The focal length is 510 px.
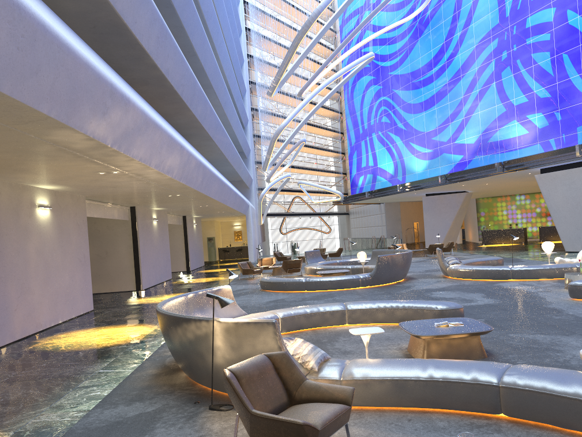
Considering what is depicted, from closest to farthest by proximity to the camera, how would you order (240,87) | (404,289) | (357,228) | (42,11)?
(42,11) < (404,289) < (240,87) < (357,228)

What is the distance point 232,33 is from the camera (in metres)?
36.9

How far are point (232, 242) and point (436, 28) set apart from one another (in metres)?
25.7

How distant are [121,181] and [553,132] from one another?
2099 centimetres

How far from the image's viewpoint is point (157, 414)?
555cm

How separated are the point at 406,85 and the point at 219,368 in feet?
113

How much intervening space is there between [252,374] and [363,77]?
4161cm

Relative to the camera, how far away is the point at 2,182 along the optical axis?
10847 millimetres

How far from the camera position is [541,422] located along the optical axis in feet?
14.7

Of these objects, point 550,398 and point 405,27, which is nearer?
point 550,398

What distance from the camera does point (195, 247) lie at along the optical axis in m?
33.9

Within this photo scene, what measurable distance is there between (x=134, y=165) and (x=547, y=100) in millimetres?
22005

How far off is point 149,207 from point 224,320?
17.7 m

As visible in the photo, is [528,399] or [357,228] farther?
[357,228]

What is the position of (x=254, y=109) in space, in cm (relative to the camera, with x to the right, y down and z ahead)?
(-358, -1051, 5000)

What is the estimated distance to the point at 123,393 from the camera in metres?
6.40

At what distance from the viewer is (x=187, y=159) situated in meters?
13.4

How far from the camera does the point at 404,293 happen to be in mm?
14064

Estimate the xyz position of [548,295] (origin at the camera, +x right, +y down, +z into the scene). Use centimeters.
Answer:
(600, 180, 1187)

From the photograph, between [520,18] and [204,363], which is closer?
[204,363]

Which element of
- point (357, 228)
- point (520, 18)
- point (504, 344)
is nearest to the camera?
point (504, 344)

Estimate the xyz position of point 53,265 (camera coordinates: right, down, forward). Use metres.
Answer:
(-6.01, 1.20, 12.92)

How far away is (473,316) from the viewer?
32.9ft
